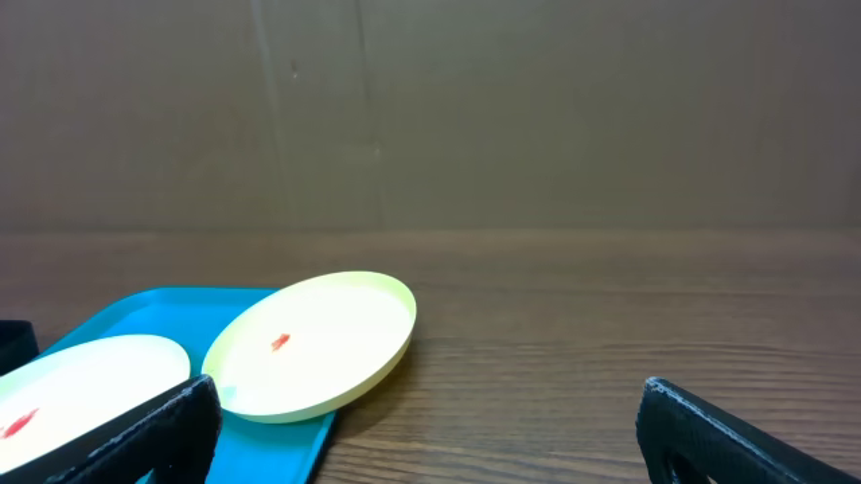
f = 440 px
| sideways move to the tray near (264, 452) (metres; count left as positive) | 0.11 |
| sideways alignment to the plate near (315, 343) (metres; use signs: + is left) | 0.10 |
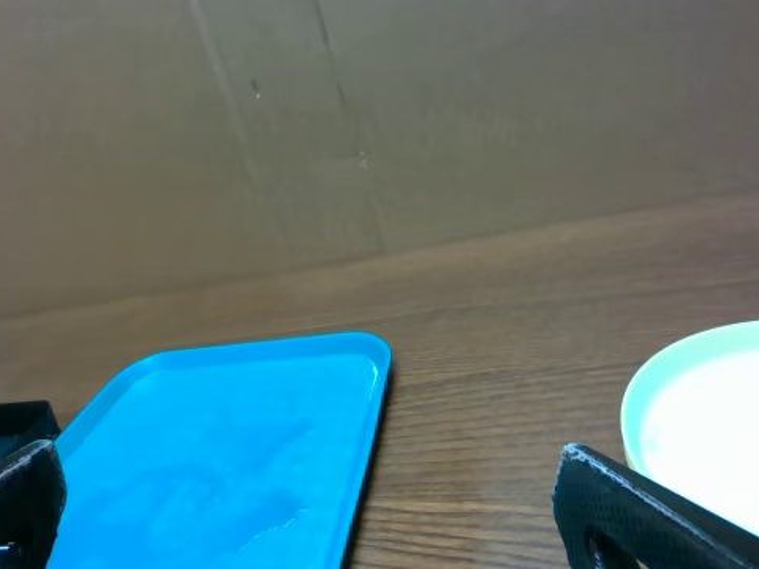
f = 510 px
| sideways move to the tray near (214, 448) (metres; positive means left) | 0.07 |
